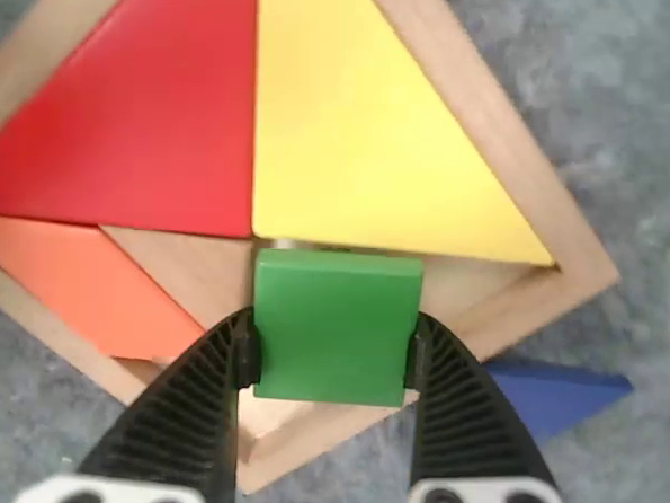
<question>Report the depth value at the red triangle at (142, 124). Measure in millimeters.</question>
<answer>Approx. 105 mm.</answer>
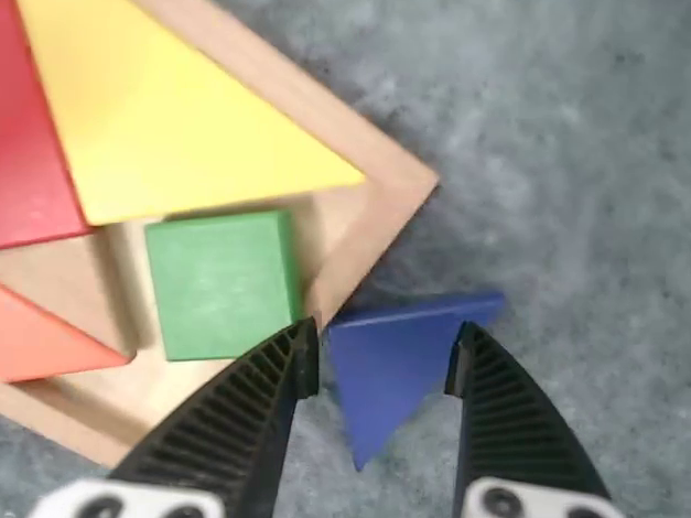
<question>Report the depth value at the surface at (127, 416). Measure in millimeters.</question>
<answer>Approx. 151 mm.</answer>
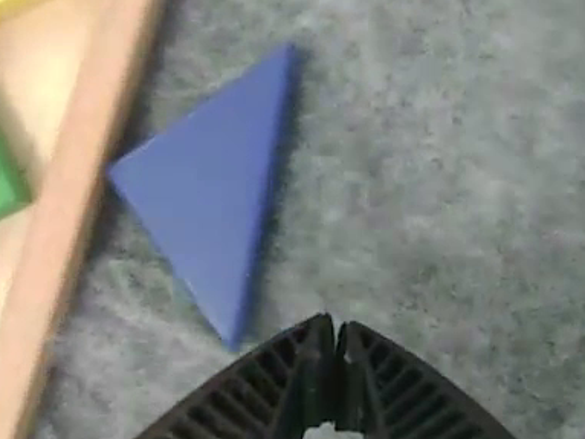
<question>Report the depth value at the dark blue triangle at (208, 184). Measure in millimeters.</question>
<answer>Approx. 152 mm.</answer>
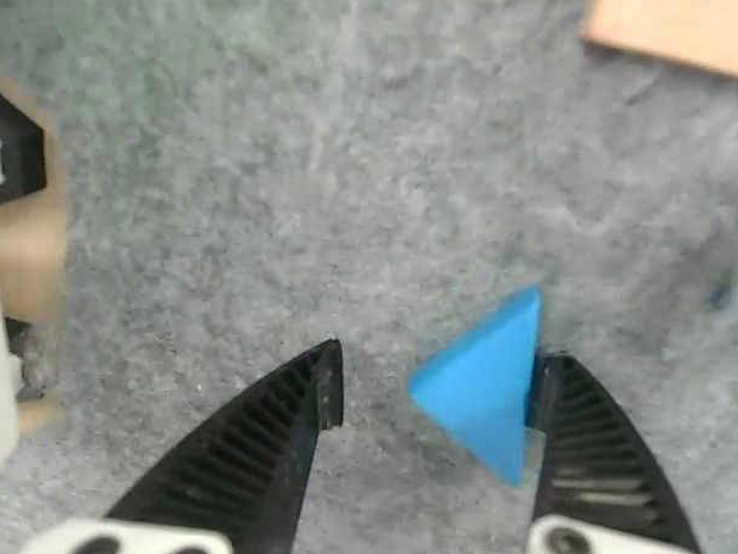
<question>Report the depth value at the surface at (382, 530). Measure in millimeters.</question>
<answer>Approx. 154 mm.</answer>
